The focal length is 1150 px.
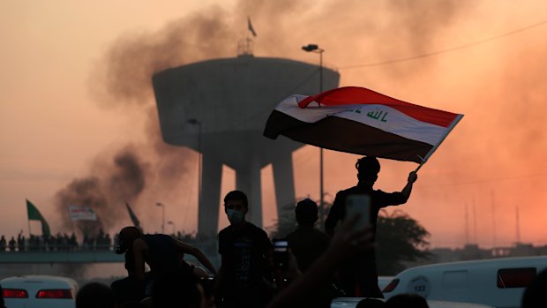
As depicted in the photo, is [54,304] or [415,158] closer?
[415,158]

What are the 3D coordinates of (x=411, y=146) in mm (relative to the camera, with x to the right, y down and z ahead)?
(1285, -74, 10688)

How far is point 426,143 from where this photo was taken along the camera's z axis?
34.6 feet

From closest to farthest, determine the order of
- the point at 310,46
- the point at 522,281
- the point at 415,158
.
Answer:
the point at 415,158 → the point at 522,281 → the point at 310,46

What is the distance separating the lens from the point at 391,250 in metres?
79.9

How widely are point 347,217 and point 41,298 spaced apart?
49.2ft

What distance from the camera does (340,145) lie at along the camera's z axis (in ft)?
35.4

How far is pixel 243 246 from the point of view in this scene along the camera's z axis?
27.2 ft

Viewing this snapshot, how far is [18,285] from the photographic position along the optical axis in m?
18.7

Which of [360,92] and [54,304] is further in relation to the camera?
[54,304]

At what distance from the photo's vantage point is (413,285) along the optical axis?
60.2ft

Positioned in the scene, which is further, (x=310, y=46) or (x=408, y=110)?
(x=310, y=46)

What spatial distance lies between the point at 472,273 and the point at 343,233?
1404 cm

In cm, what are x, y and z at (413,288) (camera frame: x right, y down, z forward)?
(224, 215, 1841)

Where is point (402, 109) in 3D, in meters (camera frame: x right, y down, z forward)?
(1.22, -0.42, 10.82)

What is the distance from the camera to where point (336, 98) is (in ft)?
35.9

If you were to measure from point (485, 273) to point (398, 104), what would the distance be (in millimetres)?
7468

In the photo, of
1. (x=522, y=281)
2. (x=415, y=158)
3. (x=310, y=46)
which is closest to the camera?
(x=415, y=158)

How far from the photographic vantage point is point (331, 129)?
1084 centimetres

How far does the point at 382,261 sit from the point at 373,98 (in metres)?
68.7

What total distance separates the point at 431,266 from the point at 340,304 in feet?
35.2

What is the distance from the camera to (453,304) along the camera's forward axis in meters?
8.57

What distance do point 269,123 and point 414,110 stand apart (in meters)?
1.37
